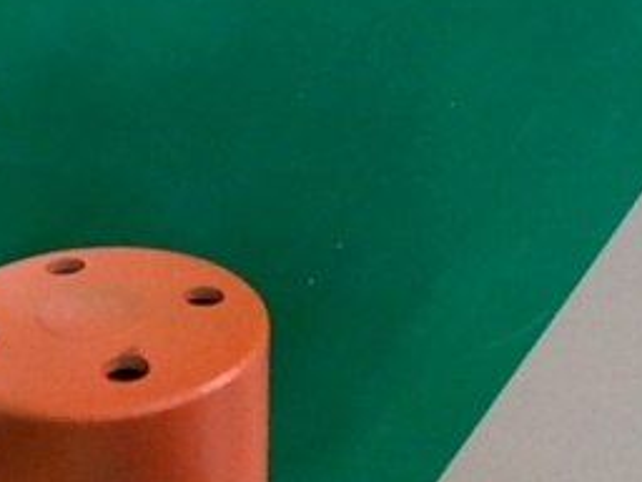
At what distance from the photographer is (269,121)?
0.18 metres

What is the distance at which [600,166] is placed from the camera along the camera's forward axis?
19.9 centimetres

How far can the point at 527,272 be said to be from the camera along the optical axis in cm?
20.0

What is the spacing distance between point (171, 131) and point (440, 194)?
0.05 m

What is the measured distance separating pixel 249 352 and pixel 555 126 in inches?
3.88

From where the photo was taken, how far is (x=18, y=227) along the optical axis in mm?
168

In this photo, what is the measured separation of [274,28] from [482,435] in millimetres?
166

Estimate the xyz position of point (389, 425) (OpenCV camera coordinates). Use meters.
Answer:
(0.013, 0.036, 0.200)

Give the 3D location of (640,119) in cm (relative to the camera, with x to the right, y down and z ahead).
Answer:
(6.1, -2.4, 19.9)

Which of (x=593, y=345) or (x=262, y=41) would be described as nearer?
(x=262, y=41)

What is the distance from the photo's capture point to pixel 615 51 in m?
0.19

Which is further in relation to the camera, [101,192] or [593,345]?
[593,345]

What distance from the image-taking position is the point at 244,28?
171mm

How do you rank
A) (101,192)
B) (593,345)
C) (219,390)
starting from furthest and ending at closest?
(593,345), (101,192), (219,390)

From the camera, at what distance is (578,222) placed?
200 mm

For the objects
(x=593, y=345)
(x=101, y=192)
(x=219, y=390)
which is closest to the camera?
(x=219, y=390)

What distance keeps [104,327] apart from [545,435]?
211 millimetres

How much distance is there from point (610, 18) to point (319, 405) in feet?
0.30

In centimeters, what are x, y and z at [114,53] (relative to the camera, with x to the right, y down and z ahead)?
(-3.6, -3.3, 16.5)

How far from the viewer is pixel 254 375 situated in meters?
0.12

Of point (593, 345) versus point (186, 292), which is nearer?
point (186, 292)

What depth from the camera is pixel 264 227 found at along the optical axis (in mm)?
182

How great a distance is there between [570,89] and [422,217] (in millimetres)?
37
